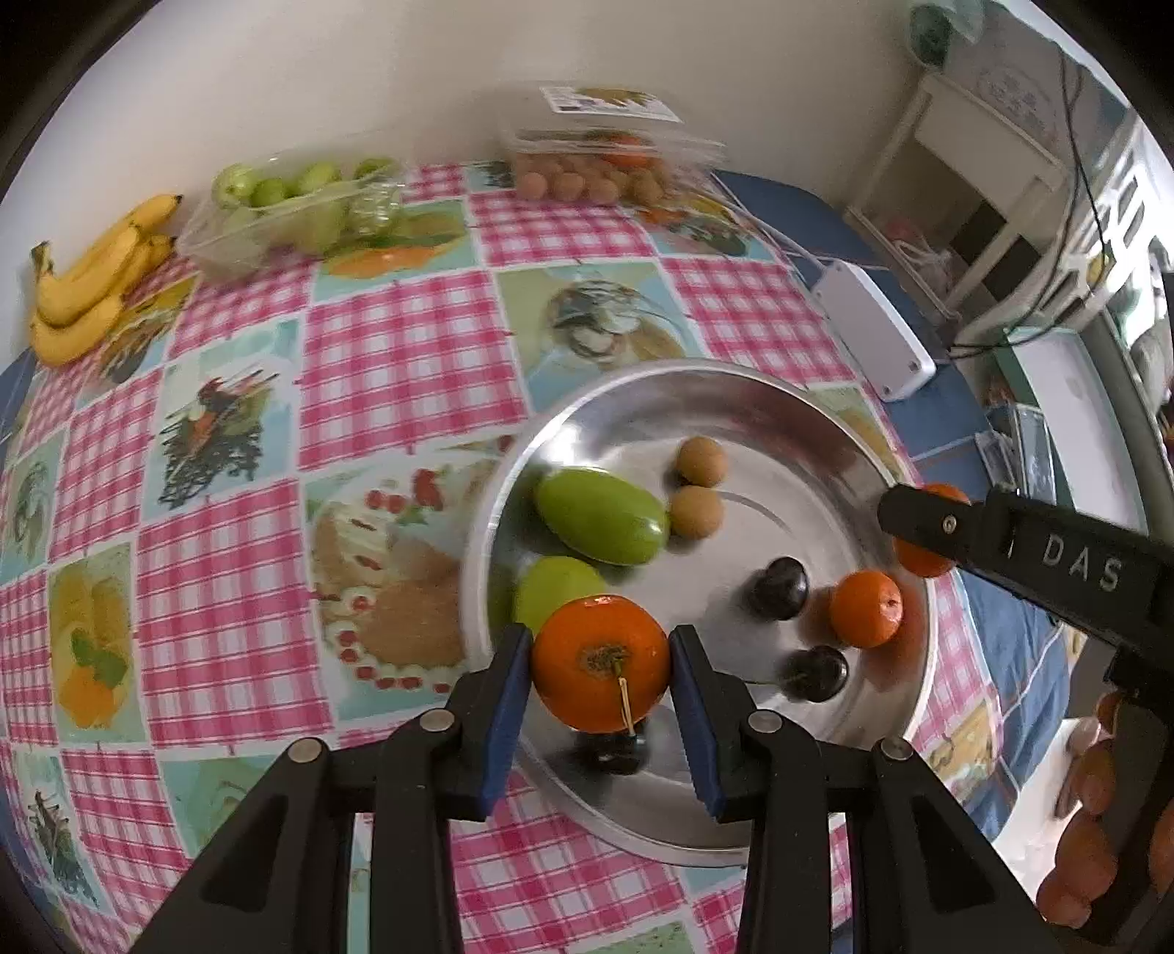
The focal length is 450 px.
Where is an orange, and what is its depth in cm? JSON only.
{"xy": [593, 641], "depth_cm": 10.4}
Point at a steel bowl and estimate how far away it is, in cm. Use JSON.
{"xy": [800, 492], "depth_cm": 22.9}
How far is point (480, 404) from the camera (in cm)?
21.8
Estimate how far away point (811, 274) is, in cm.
32.5
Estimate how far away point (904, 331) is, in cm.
25.2
